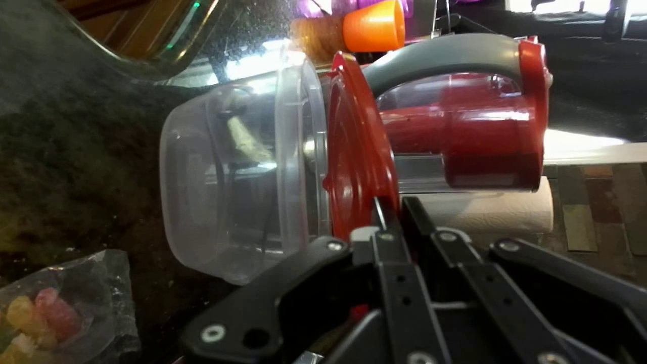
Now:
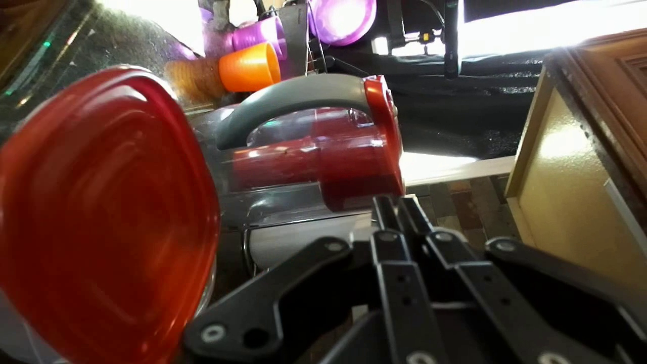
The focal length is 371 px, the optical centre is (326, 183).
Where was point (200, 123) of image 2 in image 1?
[323, 83]
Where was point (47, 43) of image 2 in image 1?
[199, 1]
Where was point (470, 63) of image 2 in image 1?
[636, 23]
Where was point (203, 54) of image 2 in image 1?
[330, 11]
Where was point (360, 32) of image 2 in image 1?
out of view
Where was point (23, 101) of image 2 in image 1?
[179, 56]
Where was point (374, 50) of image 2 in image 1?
[507, 7]
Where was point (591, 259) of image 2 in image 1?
out of view
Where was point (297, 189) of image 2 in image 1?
[418, 160]
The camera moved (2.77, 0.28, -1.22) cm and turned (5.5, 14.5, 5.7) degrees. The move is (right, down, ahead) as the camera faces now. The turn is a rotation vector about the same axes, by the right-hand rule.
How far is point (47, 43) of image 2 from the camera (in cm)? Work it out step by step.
Same point in image 1: (199, 1)
Lens distortion: small
Without the rotation = (199, 1) rotated by (-5.5, -14.5, -5.7) degrees = (72, 42)
Shift in x = 72 - 47 = 25 px
Pixels from centre = 72 - 326 = -254 px
Depth = (focal length · move right - pixels from centre · move ahead) / shift = (371 · 2.77 - (-254) · (-1.22)) / 25 = (1027.67 - 309.88) / 25 = 717.79 / 25 = 28.7 cm
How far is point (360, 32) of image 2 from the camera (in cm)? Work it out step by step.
Same point in image 1: out of view, so can't triangulate
Estimated depth ≈ 97.4 cm
